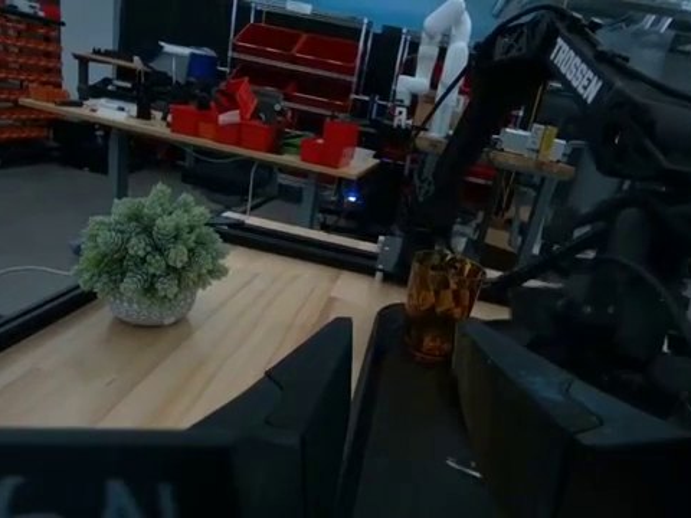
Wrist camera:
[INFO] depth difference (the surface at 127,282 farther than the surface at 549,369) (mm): 380
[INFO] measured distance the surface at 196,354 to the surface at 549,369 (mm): 457
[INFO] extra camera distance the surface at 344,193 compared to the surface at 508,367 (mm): 2979
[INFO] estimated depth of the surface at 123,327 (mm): 509
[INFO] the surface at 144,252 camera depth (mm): 451
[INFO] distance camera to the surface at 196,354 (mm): 485
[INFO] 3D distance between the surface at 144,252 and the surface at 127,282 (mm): 35
